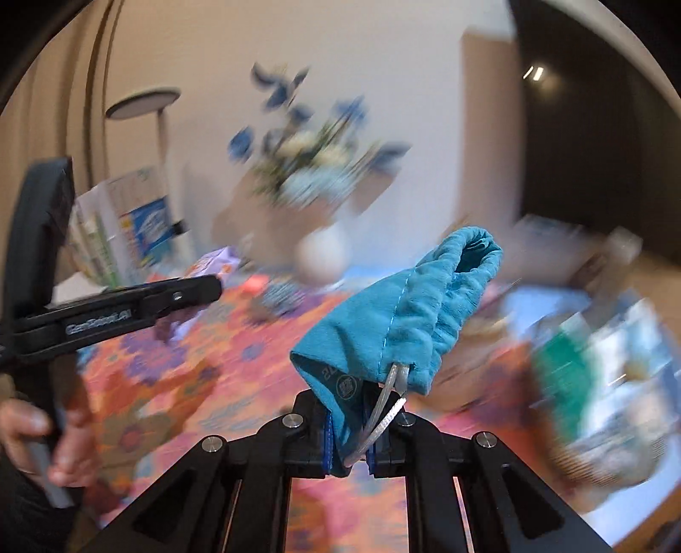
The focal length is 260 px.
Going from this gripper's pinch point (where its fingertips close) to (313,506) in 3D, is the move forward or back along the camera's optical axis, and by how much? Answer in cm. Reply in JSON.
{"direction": "forward", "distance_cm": 4.6}

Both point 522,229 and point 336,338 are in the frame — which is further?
point 522,229

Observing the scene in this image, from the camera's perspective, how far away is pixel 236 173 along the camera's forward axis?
1.602ft

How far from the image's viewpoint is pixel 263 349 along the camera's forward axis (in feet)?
1.151

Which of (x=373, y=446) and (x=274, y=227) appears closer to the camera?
(x=373, y=446)

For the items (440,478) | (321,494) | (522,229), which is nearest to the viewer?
(440,478)

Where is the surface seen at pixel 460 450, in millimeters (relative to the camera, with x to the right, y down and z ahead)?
(35, 45, 64)

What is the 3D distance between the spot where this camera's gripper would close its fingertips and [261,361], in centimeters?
23.4

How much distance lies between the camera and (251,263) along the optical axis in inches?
22.22

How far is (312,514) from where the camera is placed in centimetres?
16.9

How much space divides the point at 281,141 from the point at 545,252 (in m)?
0.625

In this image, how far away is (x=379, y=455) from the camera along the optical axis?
67 mm

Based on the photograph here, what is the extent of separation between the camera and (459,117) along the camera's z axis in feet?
1.217

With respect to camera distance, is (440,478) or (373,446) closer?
(440,478)

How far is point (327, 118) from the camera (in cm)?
40.8

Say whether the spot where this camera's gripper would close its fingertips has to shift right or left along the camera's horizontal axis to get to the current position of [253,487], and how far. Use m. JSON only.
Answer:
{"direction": "left", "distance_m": 0.022}

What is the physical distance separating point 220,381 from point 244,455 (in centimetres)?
27.4

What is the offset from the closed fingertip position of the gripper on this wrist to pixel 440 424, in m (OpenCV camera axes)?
(0.100, 0.093, 0.112)

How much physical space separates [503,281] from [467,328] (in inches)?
16.84

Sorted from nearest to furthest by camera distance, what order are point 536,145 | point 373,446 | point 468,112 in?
point 373,446 < point 536,145 < point 468,112

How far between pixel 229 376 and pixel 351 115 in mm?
474

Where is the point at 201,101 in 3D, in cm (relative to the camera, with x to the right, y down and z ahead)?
(-31.4, -44.5, 39.0)

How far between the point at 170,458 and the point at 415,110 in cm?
63.9

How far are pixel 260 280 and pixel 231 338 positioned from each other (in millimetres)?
128

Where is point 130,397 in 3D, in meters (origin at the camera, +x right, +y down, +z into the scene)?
(-0.293, 0.132, 0.255)

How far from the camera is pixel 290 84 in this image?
33.1 cm

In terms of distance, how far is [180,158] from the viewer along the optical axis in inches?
18.47
